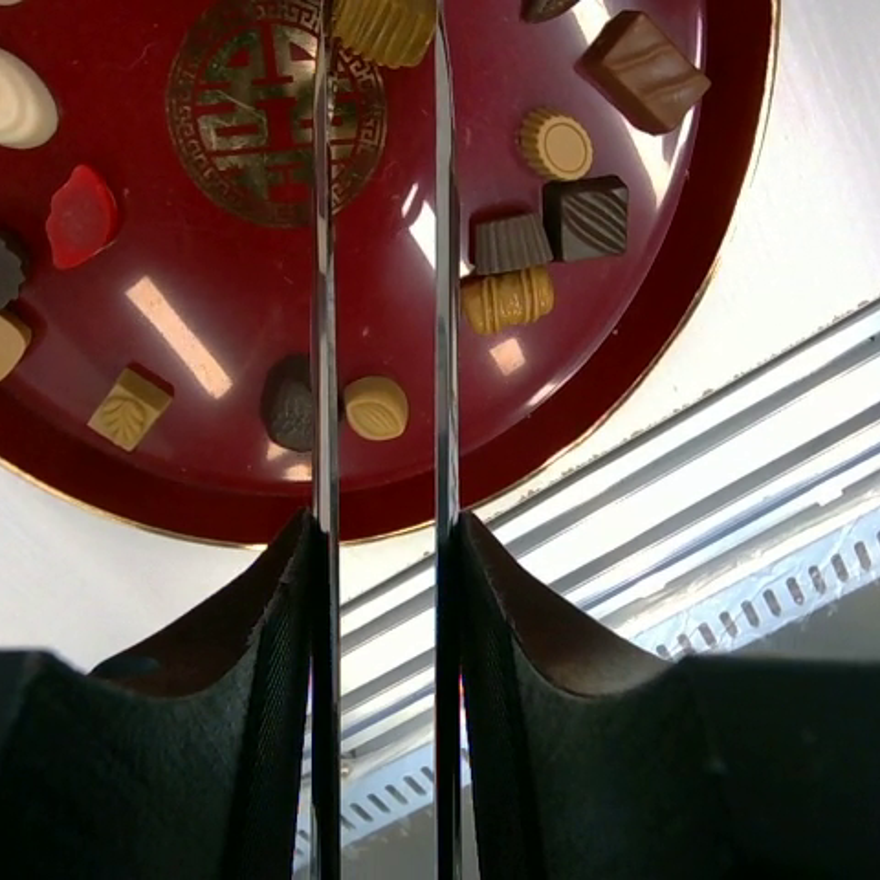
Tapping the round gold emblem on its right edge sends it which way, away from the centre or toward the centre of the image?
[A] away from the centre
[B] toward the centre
A
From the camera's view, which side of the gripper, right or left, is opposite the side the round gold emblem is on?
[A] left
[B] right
B
